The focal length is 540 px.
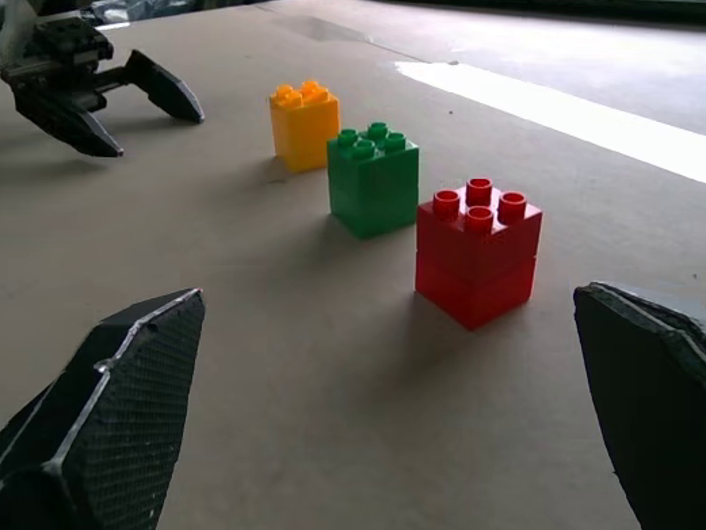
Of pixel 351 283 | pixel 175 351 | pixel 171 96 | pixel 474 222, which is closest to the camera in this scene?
pixel 175 351

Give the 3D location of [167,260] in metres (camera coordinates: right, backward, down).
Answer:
(-0.078, -0.225, -0.002)

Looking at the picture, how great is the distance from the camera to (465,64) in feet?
1.48

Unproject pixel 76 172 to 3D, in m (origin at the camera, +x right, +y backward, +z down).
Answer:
(-0.158, -0.301, -0.053)

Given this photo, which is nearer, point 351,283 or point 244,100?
point 351,283

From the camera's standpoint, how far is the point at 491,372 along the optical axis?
0.552 ft

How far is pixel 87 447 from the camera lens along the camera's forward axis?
0.202 ft

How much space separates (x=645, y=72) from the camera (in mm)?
411

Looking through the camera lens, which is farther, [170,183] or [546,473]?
[170,183]

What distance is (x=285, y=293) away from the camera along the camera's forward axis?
0.20 meters

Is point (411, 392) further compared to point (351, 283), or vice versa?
point (351, 283)

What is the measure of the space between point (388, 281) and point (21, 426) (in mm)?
156

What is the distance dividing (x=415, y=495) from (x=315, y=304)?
82 mm

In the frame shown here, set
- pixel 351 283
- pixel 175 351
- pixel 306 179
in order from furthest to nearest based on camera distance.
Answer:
pixel 306 179 > pixel 351 283 > pixel 175 351

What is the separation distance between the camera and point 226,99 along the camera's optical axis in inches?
15.66

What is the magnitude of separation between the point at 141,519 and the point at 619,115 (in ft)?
1.16

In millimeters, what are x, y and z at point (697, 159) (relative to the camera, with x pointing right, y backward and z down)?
(180, -281, -55)

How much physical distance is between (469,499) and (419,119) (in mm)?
260

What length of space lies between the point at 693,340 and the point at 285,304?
0.15 m

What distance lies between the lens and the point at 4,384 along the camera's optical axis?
6.74 inches

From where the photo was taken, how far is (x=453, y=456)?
14.4 centimetres

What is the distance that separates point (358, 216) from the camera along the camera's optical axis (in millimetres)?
234

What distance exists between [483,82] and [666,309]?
362mm
